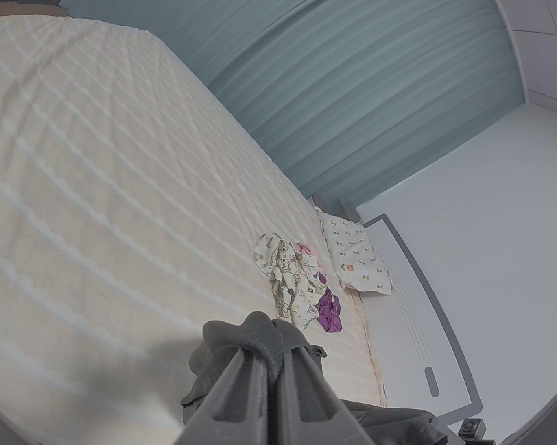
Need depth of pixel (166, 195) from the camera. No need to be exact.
0.4 meters

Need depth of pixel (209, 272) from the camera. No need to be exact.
0.4 meters

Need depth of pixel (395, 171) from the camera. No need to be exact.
1.8 meters

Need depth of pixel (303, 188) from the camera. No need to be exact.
1.9 meters

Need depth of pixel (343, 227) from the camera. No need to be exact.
1.5 meters

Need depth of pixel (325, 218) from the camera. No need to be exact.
1.5 meters

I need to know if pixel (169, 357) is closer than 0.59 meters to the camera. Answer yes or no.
Yes

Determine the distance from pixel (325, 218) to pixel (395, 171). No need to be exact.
0.9 meters

